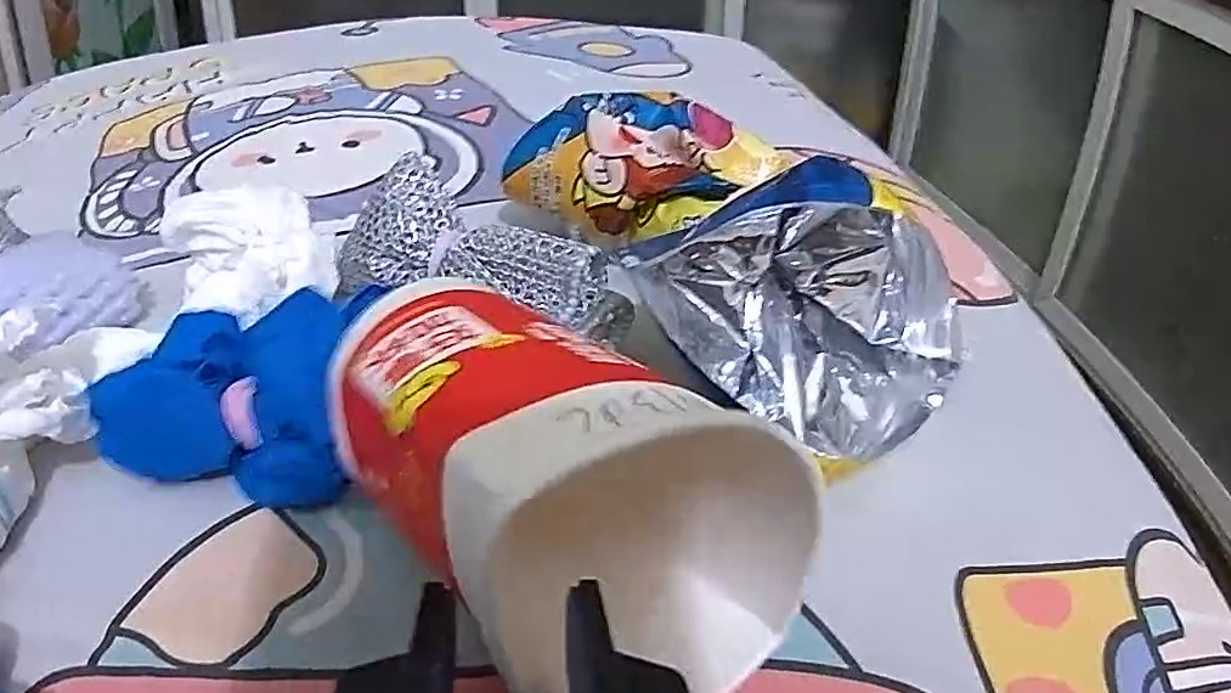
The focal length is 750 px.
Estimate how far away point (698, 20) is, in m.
1.257
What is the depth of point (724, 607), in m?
0.131
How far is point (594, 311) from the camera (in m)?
0.195
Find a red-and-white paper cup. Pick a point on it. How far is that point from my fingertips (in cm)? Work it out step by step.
Where the fingertips would meet: pixel (521, 620), depth ≈ 12.9 cm
Red-and-white paper cup: pixel (535, 460), depth ≈ 10.6 cm
Forward = object depth − fingertip depth = 10.6 − 12.9 = -2.3 cm
Right of the fingertips ≈ 0.2 cm
Down from the fingertips ≈ -3.0 cm
Straight-line distance = √(forward² + right² + down²) = √((-2.3)² + 0.2² + (-3.0)²) = 3.8 cm
